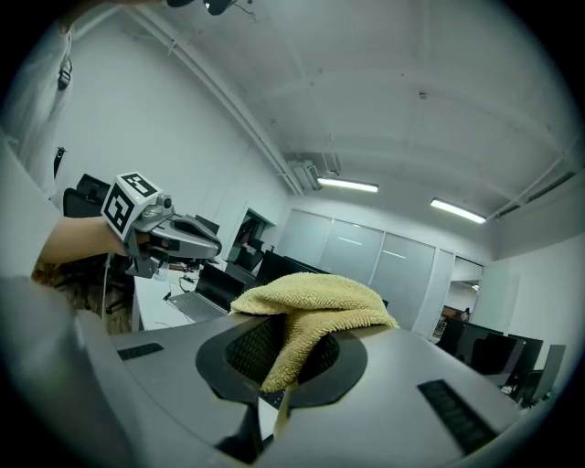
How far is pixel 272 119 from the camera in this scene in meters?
2.332

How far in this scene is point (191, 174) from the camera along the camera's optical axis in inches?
65.72

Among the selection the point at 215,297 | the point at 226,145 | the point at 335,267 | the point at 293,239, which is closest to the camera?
the point at 215,297

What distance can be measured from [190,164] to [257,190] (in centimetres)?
145.0

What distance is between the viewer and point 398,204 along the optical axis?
2.598 m

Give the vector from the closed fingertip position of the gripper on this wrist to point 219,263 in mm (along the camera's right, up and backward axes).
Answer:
(-955, -340, -1608)

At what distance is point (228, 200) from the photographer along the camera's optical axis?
7.763 feet

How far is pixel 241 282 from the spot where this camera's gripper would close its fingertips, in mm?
814

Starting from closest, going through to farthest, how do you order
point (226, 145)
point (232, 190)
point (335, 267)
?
point (226, 145)
point (232, 190)
point (335, 267)

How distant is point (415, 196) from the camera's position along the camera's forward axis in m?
2.440

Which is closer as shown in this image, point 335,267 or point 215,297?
point 215,297

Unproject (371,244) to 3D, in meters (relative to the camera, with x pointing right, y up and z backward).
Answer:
(1.703, -0.213, -2.690)

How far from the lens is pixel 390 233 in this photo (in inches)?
100.67

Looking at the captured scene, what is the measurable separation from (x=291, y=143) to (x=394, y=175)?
98.49 inches

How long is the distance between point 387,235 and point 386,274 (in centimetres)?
82.2

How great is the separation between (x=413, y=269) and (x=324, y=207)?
244.1 centimetres

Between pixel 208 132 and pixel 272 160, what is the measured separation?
1.271 meters

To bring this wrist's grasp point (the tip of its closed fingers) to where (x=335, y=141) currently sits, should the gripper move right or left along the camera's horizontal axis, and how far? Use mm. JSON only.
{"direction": "right", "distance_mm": 911}

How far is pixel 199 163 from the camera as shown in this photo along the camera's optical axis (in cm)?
171.6

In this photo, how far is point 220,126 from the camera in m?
1.745

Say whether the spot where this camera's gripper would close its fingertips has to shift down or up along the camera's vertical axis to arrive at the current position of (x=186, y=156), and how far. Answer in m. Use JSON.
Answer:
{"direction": "up", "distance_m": 1.154}

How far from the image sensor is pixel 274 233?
147.44 inches

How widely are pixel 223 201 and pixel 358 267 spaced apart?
293.7 centimetres

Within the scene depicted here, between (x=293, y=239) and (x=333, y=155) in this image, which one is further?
(x=293, y=239)

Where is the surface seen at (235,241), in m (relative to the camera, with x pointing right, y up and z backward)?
(-1.330, -0.172, -3.137)

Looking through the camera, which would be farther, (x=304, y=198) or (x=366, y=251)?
(x=304, y=198)

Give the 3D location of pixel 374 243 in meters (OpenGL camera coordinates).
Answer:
(1.759, -0.193, -2.671)
